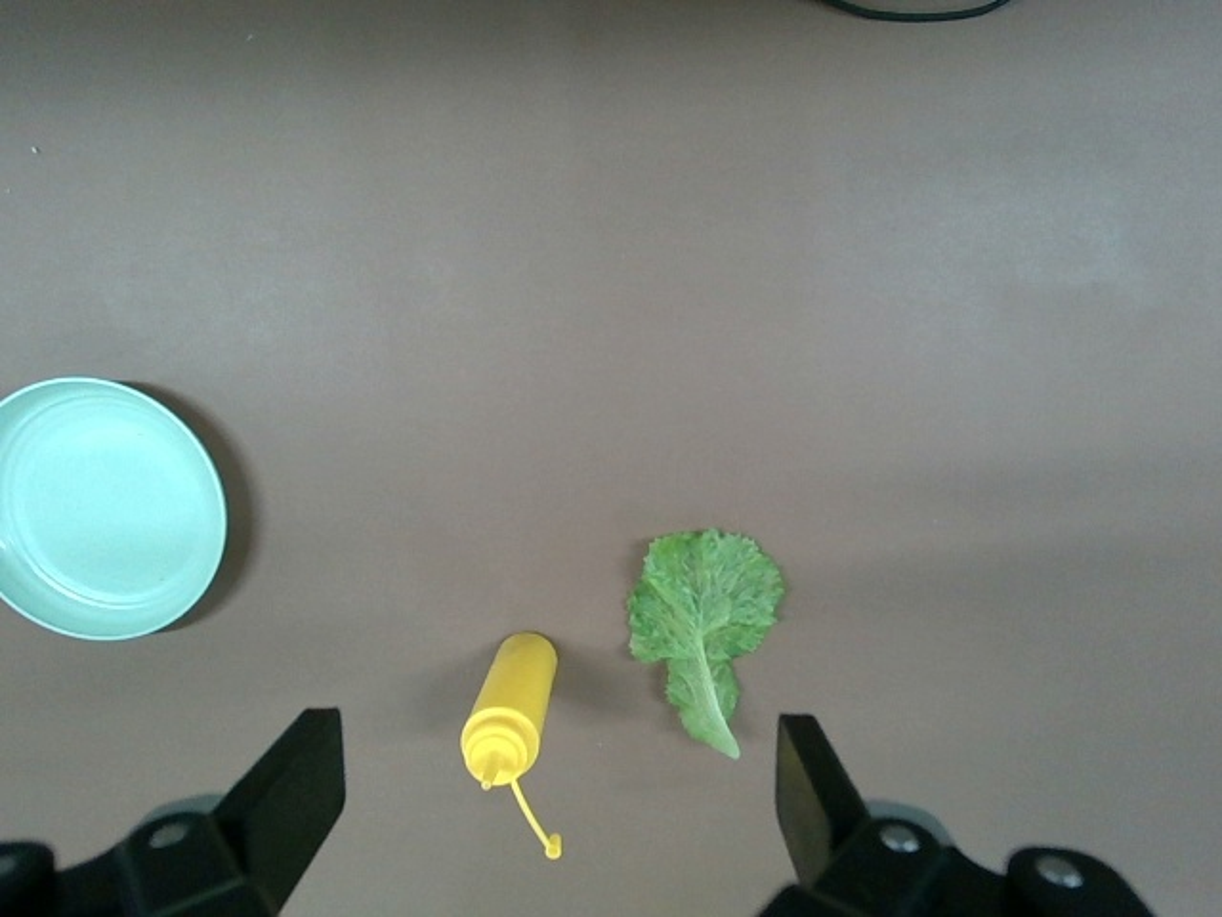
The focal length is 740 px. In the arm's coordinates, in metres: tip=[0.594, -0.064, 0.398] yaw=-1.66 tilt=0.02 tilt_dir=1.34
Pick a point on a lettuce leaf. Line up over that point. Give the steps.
Lettuce leaf: pixel (707, 597)
Going straight down, the gripper lands at: (605, 481)
Offset right in the picture ≈ 0.075 m
Offset up in the picture ≈ -0.086 m
Picture right, in the arm's axes = (cos(yaw), sin(yaw)) = (cos(-1.66), sin(-1.66)) = (-0.089, -0.996)
Picture up, in the arm's axes = (-sin(yaw), cos(yaw)) = (0.996, -0.089)
Move = offset right * picture right + offset up * picture up = 0.075 * (-0.089, -0.996) + (-0.086) * (0.996, -0.089) = (-0.092, -0.067) m
New position = tip + move = (0.594, -0.064) + (-0.092, -0.067) = (0.502, -0.131) m
Length of the move = sqrt((-0.092)^2 + (-0.067)^2) = 0.114 m
Lined up before moving (within 0.02 m)? 0.114 >= 0.02, so no
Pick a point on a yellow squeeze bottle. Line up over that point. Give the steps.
Yellow squeeze bottle: pixel (503, 734)
Going straight down, the gripper lands at: (605, 481)
Offset right in the picture ≈ -0.059 m
Offset up in the picture ≈ -0.129 m
Picture right, in the arm's axes = (cos(yaw), sin(yaw)) = (cos(-1.66), sin(-1.66)) = (-0.089, -0.996)
Picture up, in the arm's axes = (-sin(yaw), cos(yaw)) = (0.996, -0.089)
Move = offset right * picture right + offset up * picture up = -0.059 * (-0.089, -0.996) + (-0.129) * (0.996, -0.089) = (-0.123, 0.070) m
New position = tip + move = (0.594, -0.064) + (-0.123, 0.070) = (0.471, 0.006) m
Length of the move = sqrt((-0.123)^2 + 0.070^2) = 0.142 m
Lined up before moving (within 0.02 m)? 0.142 >= 0.02, so no
